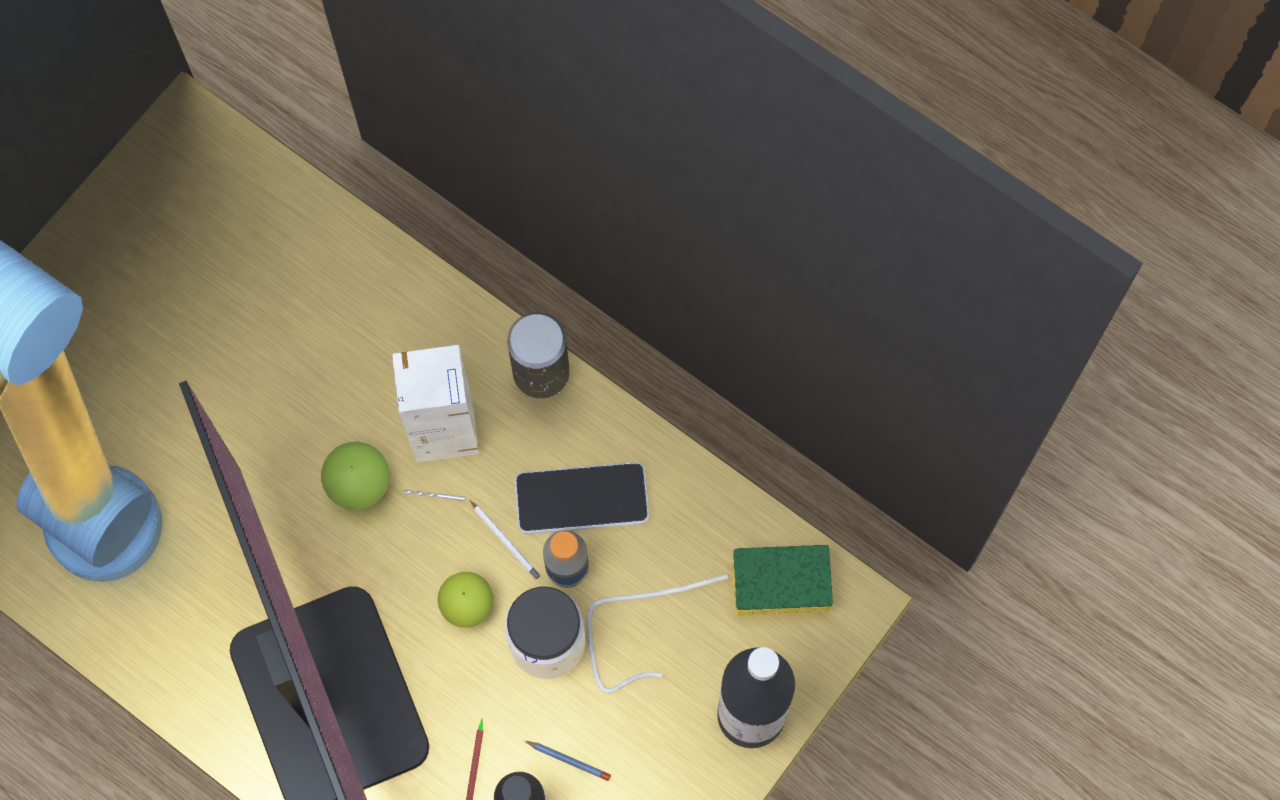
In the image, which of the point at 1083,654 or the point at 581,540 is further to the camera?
the point at 1083,654

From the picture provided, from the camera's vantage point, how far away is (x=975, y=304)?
254.4 cm

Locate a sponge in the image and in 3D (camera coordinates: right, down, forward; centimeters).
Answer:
[782, 580], at (15.9, 20.1, 265.9)

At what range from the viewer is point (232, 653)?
8.732ft

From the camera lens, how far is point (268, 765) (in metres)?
2.63

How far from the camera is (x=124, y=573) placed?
268.2 centimetres

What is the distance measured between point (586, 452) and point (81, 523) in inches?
22.50

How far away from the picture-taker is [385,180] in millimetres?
3577

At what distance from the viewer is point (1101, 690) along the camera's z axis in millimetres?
3343

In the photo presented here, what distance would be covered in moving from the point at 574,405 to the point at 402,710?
0.40m

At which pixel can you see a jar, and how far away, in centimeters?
(545, 632), 256.6 centimeters

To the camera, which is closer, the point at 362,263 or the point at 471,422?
the point at 471,422

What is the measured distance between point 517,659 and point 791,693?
0.33 meters

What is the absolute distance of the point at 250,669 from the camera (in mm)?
2656

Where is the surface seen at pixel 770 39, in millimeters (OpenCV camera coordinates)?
(127, -351, 2325)

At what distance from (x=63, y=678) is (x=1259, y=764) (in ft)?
5.50

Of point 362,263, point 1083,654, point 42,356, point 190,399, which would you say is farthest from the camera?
point 1083,654

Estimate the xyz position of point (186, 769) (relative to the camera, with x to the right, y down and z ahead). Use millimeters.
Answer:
(-630, 514, 3316)

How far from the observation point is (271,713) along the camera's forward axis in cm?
264.1
